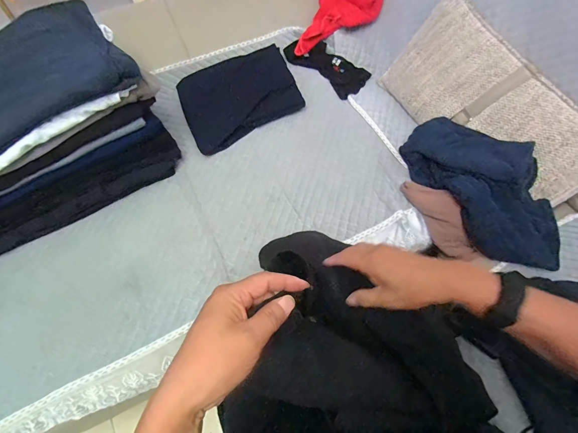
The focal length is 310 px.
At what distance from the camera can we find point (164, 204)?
0.848 metres

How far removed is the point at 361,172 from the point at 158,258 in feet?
1.962

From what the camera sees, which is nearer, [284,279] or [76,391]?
[284,279]

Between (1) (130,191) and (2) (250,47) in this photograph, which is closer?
(1) (130,191)

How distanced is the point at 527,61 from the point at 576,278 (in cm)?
55.8

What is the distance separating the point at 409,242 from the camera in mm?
818

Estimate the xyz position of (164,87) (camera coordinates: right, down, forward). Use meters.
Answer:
(-0.407, -0.422, 1.029)

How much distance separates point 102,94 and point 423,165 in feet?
2.587

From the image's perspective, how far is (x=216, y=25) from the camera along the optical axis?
1.148 m

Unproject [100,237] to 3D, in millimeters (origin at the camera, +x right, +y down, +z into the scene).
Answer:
(-489, 56, 818)

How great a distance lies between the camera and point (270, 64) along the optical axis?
1.022 meters

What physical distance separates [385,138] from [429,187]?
226 millimetres

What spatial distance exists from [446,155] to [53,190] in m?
0.994

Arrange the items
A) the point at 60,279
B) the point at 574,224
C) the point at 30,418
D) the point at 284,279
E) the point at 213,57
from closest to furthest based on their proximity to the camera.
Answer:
1. the point at 284,279
2. the point at 30,418
3. the point at 60,279
4. the point at 574,224
5. the point at 213,57

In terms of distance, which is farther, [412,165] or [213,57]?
[213,57]

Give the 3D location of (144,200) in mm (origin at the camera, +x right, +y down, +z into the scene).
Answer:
(-394, -43, 857)

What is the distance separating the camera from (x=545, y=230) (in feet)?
2.491

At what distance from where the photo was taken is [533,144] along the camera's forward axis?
2.540 feet

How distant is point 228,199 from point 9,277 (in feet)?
1.841

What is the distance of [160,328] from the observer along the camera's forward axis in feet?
2.322

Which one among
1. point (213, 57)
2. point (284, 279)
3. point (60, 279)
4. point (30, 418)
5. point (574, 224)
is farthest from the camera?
point (213, 57)

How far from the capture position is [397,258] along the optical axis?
1.312 feet

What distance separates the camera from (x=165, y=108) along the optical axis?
1010mm
